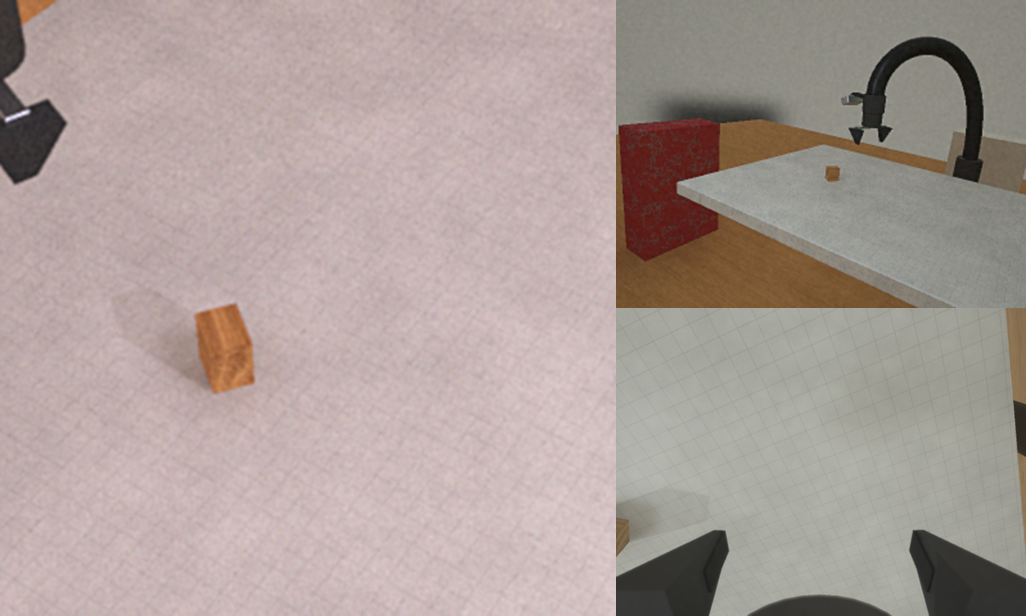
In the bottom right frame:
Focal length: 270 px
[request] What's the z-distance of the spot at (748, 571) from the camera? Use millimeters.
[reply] about 245mm
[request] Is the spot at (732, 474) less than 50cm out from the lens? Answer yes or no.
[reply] yes
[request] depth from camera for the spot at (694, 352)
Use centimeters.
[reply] about 16.5cm
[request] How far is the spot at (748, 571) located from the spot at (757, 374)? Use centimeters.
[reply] about 17.4cm
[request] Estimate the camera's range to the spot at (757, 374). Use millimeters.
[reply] about 172mm
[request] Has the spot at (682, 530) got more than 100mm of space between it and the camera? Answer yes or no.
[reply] yes
